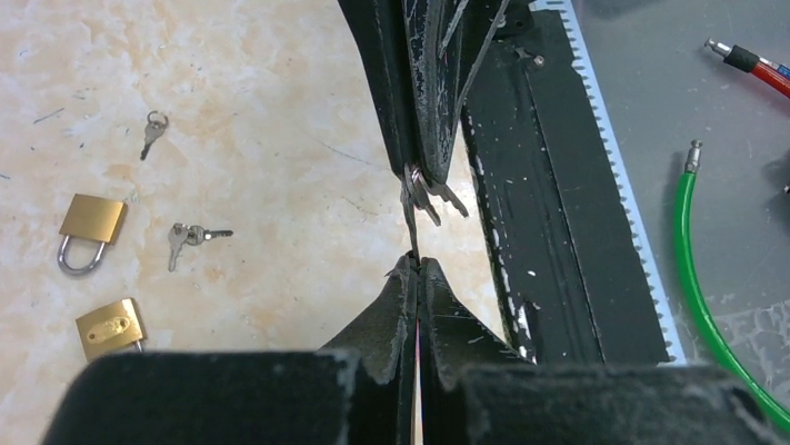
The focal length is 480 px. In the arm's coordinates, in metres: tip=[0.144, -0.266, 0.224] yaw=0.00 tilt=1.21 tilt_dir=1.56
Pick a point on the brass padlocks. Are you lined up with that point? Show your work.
Brass padlocks: pixel (90, 226)
Where the gripper would land, going straight down: (408, 334)
Error right in the image ≈ -0.231 m
Error up in the image ≈ 0.071 m
Image right, in the arm's axes = (cos(yaw), sin(yaw)) = (cos(0.00), sin(0.00)) = (1.000, 0.000)
Image up, in the arm's axes = (-sin(yaw), cos(yaw)) = (0.000, 1.000)
Move = error right · image right + error up · image up = -0.231 · (1.000, 0.000) + 0.071 · (0.000, 1.000) = (-0.231, 0.071) m
Goal = tip + move = (0.144, -0.266) + (-0.231, 0.071) = (-0.087, -0.195) m
Length of the move = √((-0.231)² + 0.071²) = 0.242 m
Lined up (within 0.02 m)? 0.242 ≥ 0.02, so no
